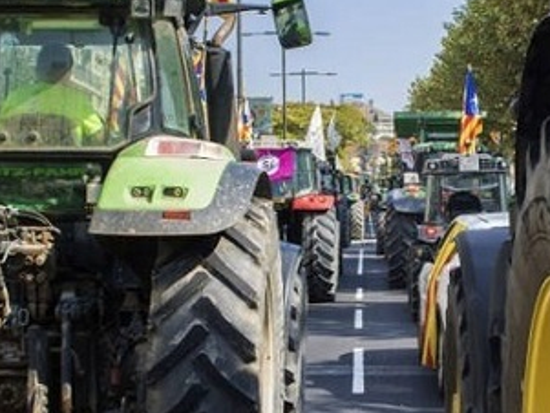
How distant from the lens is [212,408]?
526cm

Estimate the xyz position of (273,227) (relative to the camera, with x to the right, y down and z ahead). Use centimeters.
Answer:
(-1, 11, 655)

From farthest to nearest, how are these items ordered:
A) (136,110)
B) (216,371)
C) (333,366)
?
(333,366)
(136,110)
(216,371)

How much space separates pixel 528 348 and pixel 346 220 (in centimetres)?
2879

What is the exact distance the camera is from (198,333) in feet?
17.3

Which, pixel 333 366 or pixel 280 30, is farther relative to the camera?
pixel 333 366

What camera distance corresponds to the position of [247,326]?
17.5 feet

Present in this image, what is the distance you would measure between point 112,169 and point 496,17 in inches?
801

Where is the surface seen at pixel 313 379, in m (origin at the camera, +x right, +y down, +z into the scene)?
(0.36, 1.57, 11.53)

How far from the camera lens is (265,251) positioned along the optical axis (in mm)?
5924

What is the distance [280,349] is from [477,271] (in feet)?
7.65

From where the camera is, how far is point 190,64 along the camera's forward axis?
22.4 ft

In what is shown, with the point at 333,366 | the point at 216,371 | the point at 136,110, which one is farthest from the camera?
the point at 333,366

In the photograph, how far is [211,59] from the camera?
23.6ft

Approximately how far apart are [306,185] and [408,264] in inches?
80.4

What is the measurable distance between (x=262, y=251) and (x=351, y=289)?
16087mm

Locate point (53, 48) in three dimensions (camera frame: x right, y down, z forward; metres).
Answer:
(-1.10, -0.79, 6.30)

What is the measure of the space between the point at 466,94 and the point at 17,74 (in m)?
20.4

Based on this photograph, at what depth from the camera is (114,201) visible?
543 centimetres

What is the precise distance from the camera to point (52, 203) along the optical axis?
6.16m

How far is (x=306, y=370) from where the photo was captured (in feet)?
39.5

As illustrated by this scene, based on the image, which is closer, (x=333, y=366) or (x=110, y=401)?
(x=110, y=401)
